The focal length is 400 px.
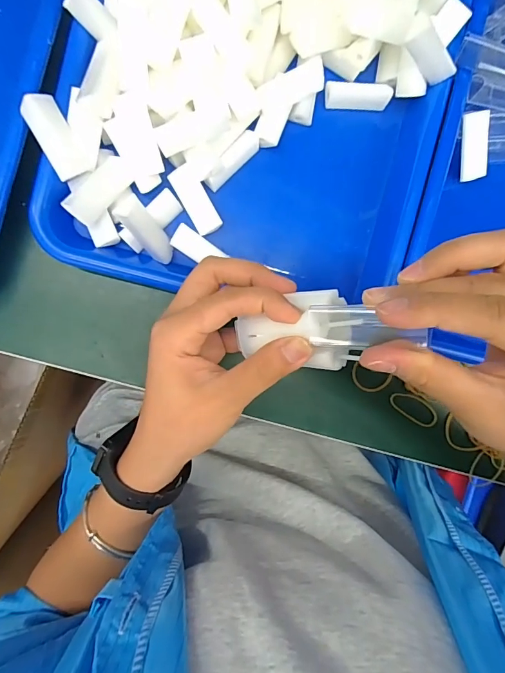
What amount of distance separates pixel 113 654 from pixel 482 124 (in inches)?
15.40

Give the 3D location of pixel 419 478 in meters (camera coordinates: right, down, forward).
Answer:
(0.143, 0.122, 0.343)

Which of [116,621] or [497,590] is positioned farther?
[497,590]

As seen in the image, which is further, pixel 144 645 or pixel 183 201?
pixel 183 201

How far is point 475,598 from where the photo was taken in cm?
22.1

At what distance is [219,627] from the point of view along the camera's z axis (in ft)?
0.655

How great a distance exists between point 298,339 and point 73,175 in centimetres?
17.7

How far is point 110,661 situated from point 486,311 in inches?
8.57

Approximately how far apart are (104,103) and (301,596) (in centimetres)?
31.1

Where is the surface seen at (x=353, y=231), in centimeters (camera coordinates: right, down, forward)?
(7.7, -8.0, 30.6)

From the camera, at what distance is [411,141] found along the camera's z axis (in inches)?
11.94

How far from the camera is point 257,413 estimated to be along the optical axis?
12.15 inches

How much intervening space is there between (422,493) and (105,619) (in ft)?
0.799

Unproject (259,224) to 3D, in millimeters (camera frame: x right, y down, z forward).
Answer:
(5, -82, 296)

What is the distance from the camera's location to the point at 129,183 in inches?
10.47

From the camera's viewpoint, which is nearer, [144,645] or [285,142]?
[144,645]

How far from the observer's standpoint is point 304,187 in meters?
0.301

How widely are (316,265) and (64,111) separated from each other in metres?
0.194

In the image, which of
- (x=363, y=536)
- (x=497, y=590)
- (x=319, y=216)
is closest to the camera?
(x=497, y=590)

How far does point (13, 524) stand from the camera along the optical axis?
62.4 cm

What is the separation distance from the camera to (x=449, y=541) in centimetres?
26.7

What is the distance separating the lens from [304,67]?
26.7cm

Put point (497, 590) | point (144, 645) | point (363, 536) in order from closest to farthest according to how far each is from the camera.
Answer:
point (144, 645), point (497, 590), point (363, 536)
